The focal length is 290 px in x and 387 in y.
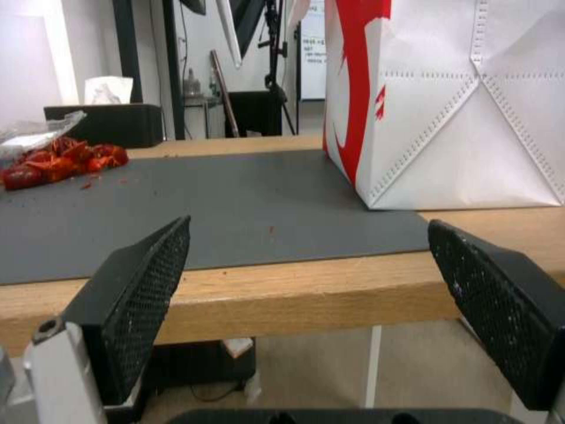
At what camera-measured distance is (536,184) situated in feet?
0.855

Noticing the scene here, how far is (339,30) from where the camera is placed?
1.100 ft

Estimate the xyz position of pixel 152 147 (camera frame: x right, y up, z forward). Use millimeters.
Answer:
(-327, 121, 708)

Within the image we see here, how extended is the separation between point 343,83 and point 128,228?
10.15 inches

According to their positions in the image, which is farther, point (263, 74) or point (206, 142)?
point (263, 74)

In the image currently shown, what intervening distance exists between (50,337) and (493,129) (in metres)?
0.317

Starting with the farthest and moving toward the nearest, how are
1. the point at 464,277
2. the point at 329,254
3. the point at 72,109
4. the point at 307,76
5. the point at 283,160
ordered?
the point at 307,76
the point at 72,109
the point at 283,160
the point at 329,254
the point at 464,277

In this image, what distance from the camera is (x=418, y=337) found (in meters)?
1.320

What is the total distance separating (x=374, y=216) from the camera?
0.259 meters

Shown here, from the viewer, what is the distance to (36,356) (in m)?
0.062

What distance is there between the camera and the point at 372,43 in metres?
0.255

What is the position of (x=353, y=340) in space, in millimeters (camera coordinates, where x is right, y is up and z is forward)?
(330, -455, 1345)

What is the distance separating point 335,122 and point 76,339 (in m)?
0.346

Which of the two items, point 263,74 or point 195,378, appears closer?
point 195,378

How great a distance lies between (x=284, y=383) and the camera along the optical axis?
115.2cm

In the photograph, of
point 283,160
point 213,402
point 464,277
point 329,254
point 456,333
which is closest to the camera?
point 464,277

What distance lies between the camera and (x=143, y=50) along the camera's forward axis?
3.266 ft

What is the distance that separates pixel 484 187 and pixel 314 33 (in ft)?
7.830

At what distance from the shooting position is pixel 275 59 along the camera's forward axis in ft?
6.440

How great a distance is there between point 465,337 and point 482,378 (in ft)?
0.680

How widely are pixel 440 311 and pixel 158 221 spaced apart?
0.801 feet

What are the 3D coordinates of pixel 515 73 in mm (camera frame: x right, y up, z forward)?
(202, 90, 246)

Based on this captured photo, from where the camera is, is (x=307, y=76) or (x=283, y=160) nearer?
(x=283, y=160)
